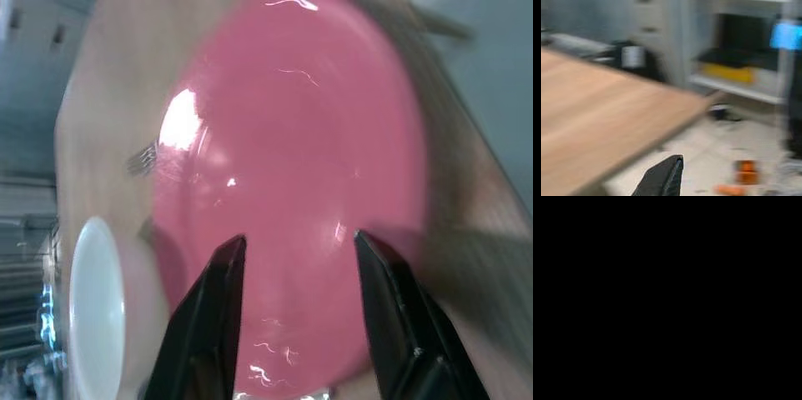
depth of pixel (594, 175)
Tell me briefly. Maybe 13.3in.
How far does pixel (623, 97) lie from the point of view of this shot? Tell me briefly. Around 18.9in.
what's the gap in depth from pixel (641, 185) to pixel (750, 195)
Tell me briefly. Roughly 42.1in.
